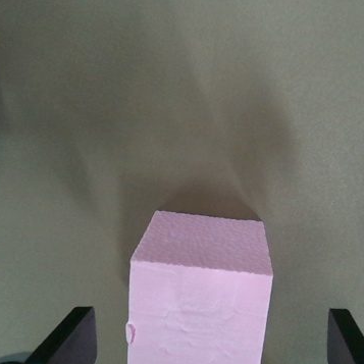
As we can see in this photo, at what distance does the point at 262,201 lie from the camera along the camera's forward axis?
21.1 cm

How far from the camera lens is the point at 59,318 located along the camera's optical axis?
0.25m

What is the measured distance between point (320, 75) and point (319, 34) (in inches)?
0.75

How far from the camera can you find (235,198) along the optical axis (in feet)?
0.70

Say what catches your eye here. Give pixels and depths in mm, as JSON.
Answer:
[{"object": "pink cube", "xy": [200, 305], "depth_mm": 162}]

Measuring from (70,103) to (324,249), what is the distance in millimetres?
156

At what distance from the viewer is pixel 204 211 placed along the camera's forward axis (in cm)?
21.7

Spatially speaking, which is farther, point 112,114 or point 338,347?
point 112,114

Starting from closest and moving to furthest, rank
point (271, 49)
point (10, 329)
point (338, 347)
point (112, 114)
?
1. point (338, 347)
2. point (271, 49)
3. point (112, 114)
4. point (10, 329)

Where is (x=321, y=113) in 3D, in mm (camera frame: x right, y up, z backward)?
(71, 35, -192)

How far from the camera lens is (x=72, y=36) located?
199mm

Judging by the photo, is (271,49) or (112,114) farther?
(112,114)

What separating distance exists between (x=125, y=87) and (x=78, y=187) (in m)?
0.06

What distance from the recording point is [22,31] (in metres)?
0.20

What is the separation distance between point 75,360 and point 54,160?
11.2cm

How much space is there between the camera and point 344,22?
0.583 ft

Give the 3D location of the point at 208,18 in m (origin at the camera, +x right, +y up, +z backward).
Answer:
(0.013, 0.077, -0.187)

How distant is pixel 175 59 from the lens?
0.20 meters
